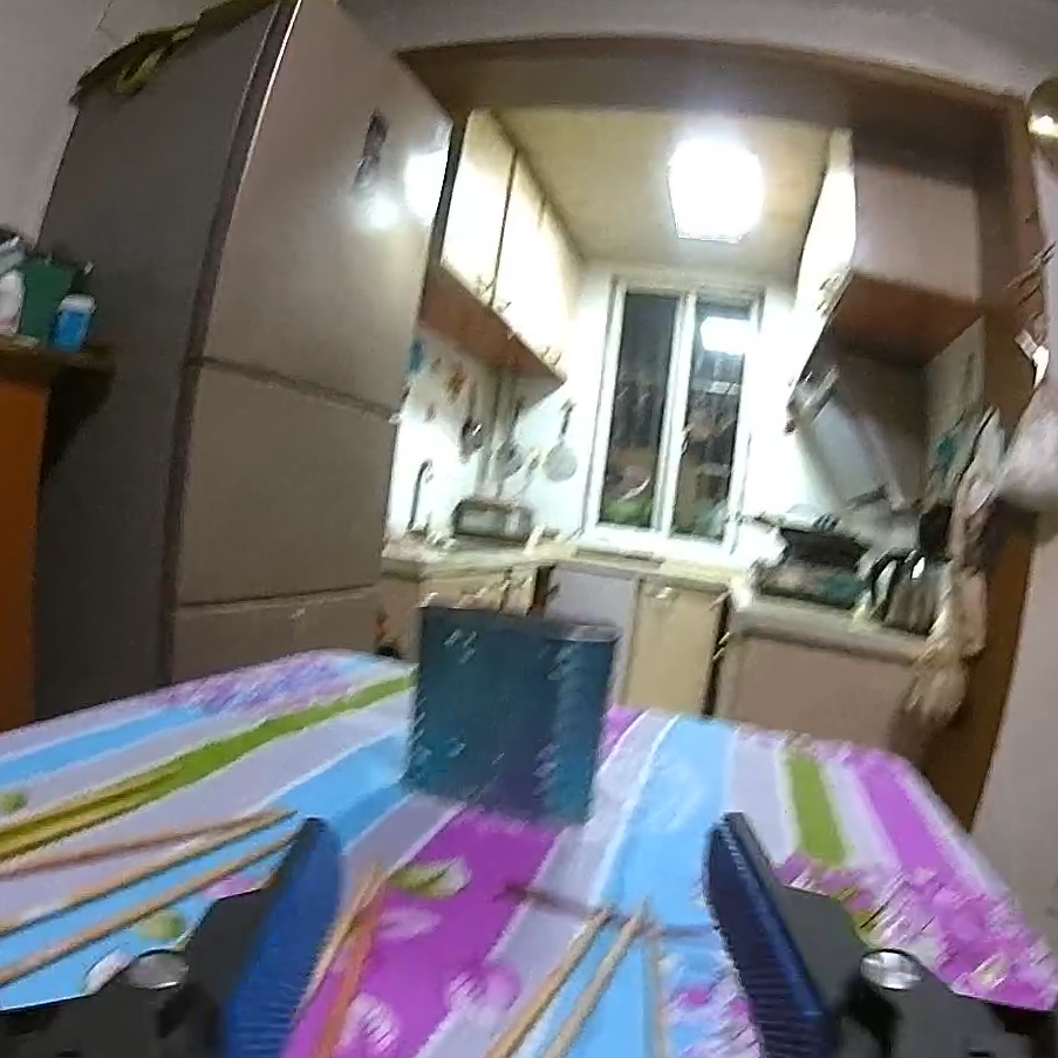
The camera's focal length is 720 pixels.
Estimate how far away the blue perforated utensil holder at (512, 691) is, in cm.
51.9
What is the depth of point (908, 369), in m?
1.98
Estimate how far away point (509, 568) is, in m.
2.51
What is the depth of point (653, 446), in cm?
356.1
